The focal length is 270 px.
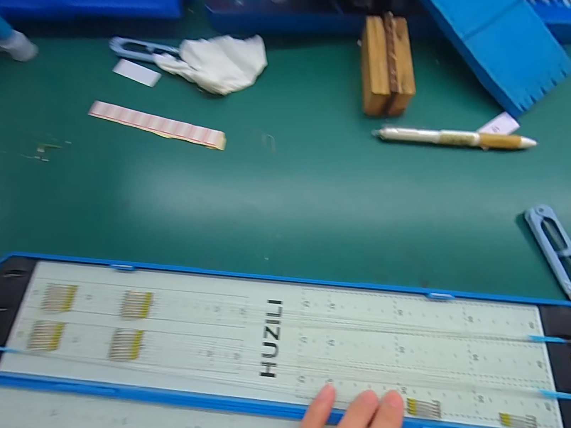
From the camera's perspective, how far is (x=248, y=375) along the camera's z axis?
19.7cm

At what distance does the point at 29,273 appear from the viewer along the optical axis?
0.733ft

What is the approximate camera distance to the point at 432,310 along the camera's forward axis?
0.21 metres

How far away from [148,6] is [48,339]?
1.022 feet

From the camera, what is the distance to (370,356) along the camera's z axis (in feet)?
0.65

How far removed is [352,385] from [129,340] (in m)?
0.17

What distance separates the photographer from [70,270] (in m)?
0.22

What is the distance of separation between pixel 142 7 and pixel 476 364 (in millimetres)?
428

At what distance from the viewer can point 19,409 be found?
19.3 centimetres

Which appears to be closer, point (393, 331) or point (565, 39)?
point (393, 331)

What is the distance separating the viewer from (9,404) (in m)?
0.19

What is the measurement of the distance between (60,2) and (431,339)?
451mm

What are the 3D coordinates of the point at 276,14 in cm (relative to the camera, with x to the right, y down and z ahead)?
(-1.0, -20.7, 28.5)

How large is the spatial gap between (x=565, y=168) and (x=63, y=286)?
445 mm

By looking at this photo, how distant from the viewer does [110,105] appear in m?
0.27

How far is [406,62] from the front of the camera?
0.828 ft

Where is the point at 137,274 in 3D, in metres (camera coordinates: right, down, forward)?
(-0.118, 0.048, 0.218)

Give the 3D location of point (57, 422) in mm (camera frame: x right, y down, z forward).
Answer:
(-159, 146, 191)

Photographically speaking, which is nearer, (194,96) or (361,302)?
(361,302)

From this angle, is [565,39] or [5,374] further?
[565,39]

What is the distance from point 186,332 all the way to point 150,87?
0.793 feet
